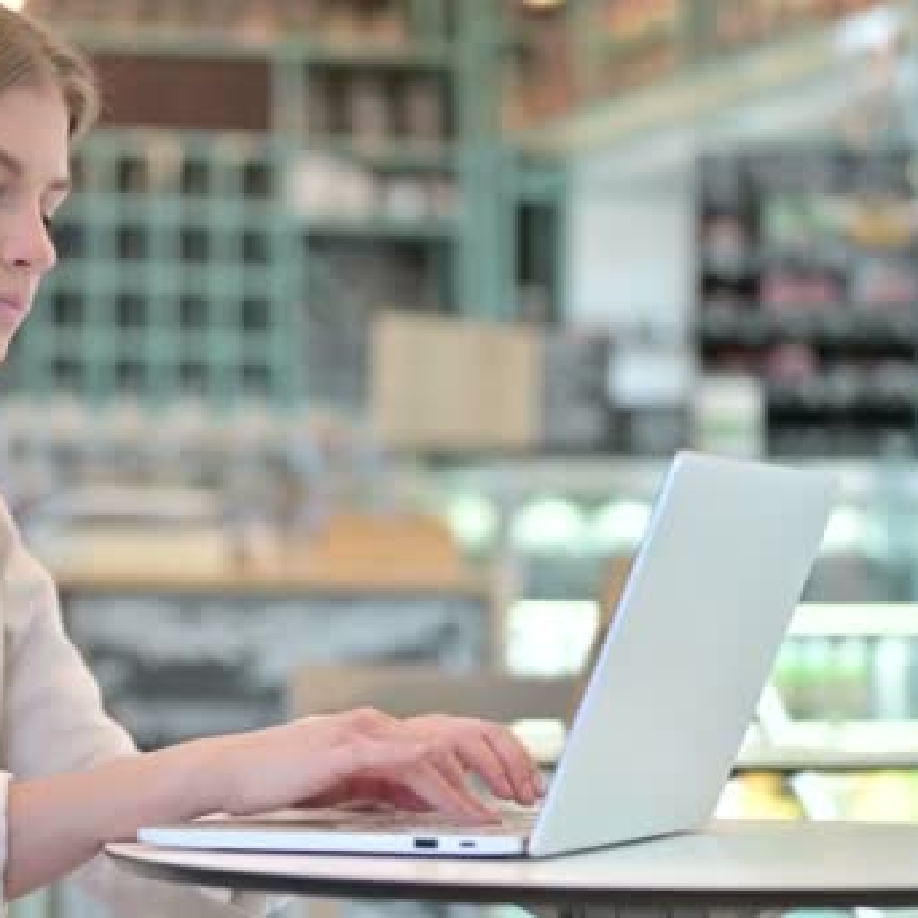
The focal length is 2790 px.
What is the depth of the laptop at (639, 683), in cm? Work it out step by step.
Opposite edges: (142, 840), (831, 474)
Actual size: about 41.6 cm
Apparent size = sqrt((831 - 142)^2 + (840 - 474)^2) = 780 px
Distance from the camera = focal length * actual size / apparent size = 2790 * 41.6 / 780 = 148.8 cm
